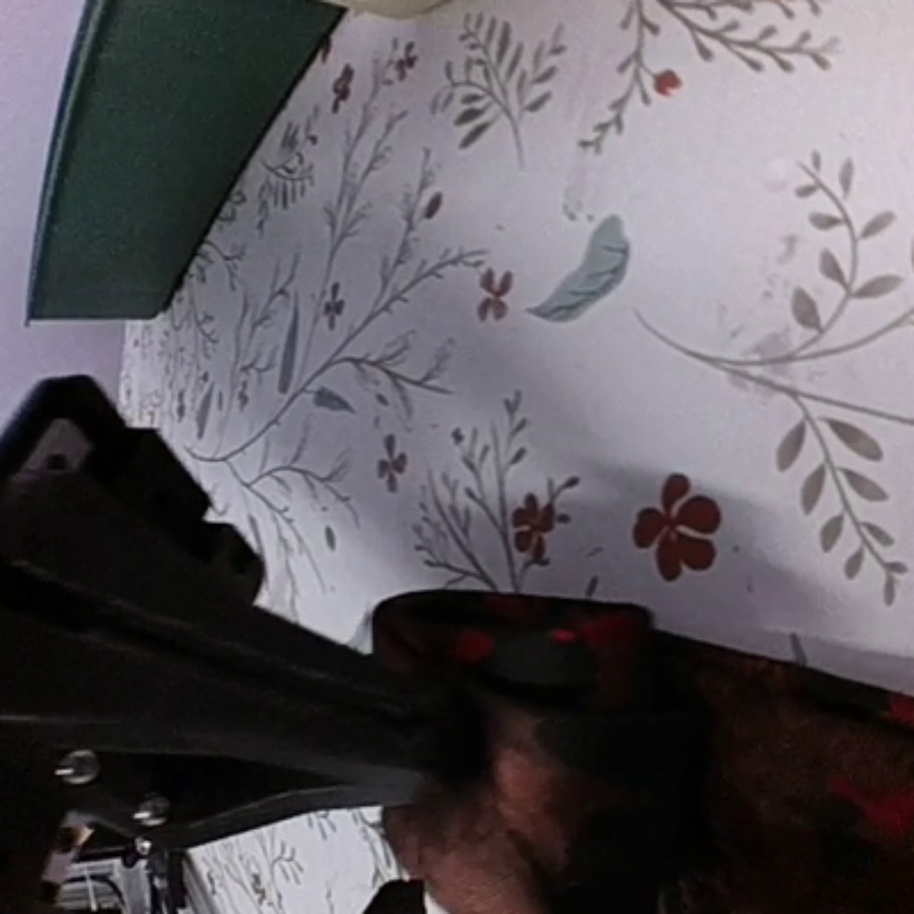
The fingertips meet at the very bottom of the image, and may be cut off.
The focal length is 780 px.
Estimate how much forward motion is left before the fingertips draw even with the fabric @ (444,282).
That'd be 118 mm.

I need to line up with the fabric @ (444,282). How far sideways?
21 mm to the left, approximately.

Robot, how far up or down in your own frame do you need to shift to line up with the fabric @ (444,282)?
Around 61 mm up, I think.

